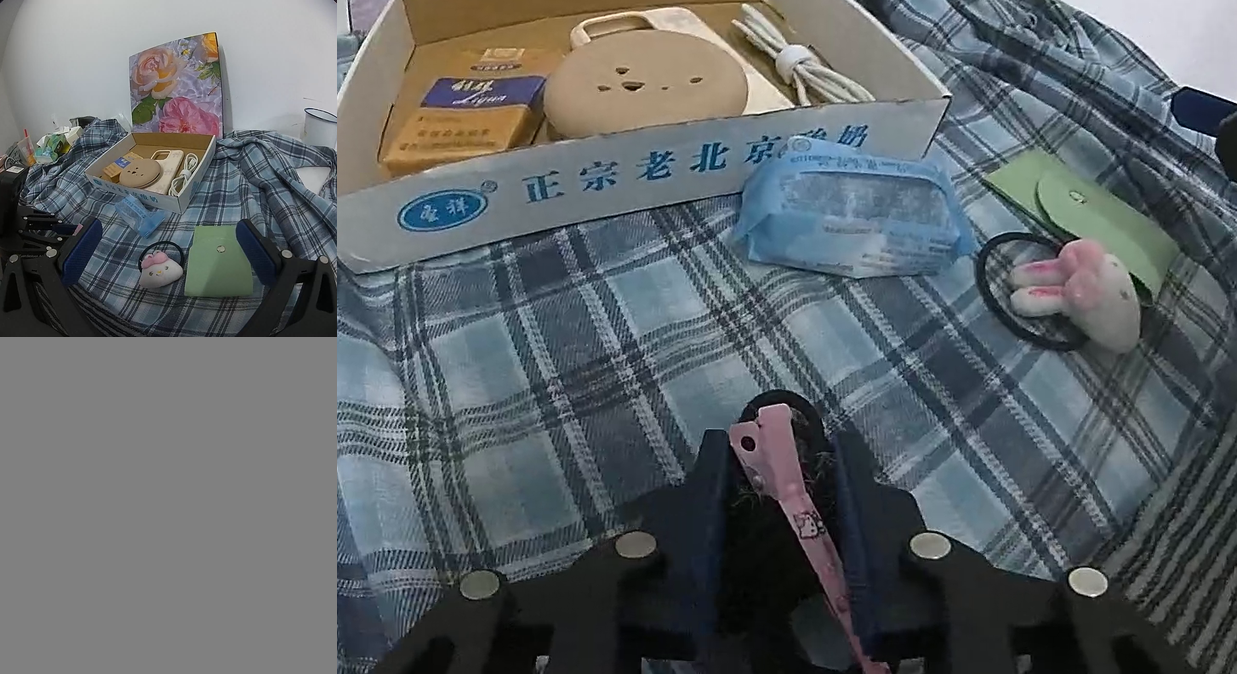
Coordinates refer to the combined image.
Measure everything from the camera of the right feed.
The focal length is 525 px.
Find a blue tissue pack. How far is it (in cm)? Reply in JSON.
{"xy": [855, 214], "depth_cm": 16.2}
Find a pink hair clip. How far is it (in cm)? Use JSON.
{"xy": [825, 563], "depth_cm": 10.0}
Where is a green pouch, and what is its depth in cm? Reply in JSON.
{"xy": [1115, 227], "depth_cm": 20.8}
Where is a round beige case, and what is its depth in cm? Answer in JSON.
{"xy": [642, 87], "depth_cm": 18.1}
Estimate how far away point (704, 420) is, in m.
0.14
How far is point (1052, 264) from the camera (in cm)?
17.3
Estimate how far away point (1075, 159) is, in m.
0.25
